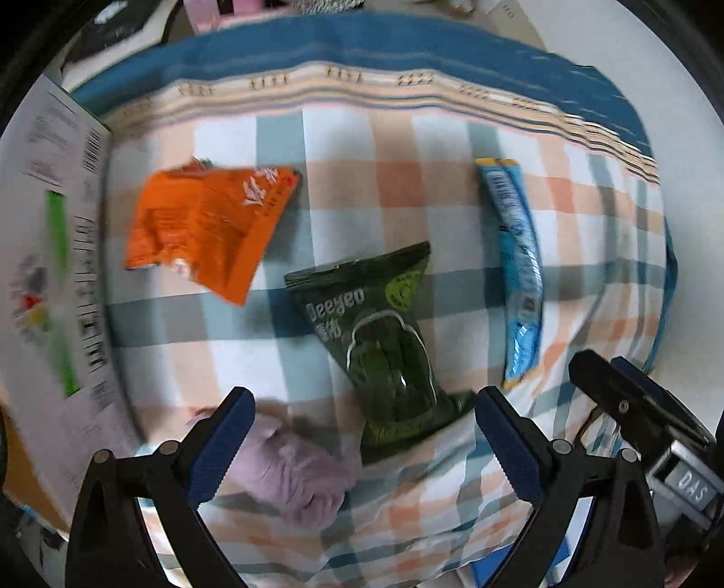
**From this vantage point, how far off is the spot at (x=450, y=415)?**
0.189 m

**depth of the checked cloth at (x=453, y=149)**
0.160 m

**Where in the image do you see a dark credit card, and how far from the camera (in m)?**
I can't see the dark credit card here.

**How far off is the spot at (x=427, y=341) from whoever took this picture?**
0.177 m

